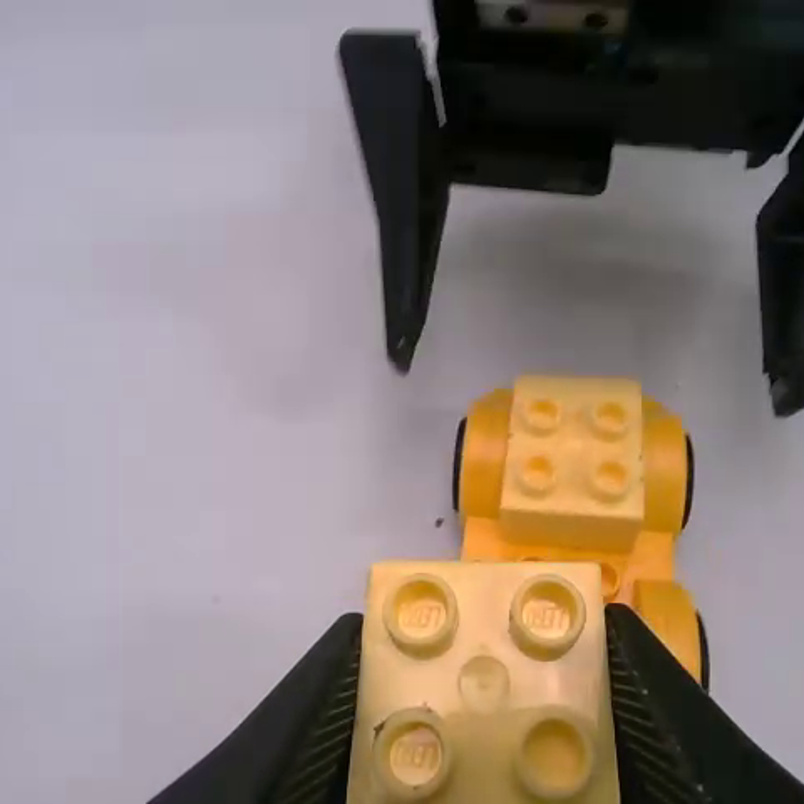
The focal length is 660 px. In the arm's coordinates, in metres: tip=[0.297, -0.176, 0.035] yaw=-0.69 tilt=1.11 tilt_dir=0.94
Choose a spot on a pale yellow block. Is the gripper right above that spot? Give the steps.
Pale yellow block: at (484, 670)
Spot straight below the gripper: (485, 645)
Error right in the image: about 0.000 m
Error up in the image: about -0.006 m
Image right, in the arm's axes = (cos(yaw), sin(yaw)) = (cos(-0.69), sin(-0.69)) = (0.771, -0.637)
Image up, in the arm's axes = (-sin(yaw), cos(yaw)) = (0.637, 0.771)
Move = error right * image right + error up * image up = 0.000 * (0.771, -0.637) + (-0.006) * (0.637, 0.771) = (-0.004, -0.005) m
Goal = tip + move = (0.297, -0.176) + (-0.004, -0.005) = (0.293, -0.181) m
Distance to move = sqrt((-0.004)^2 + (-0.005)^2) = 0.006 m
Lined up (within 0.02 m)? 0.006 < 0.02, so yes
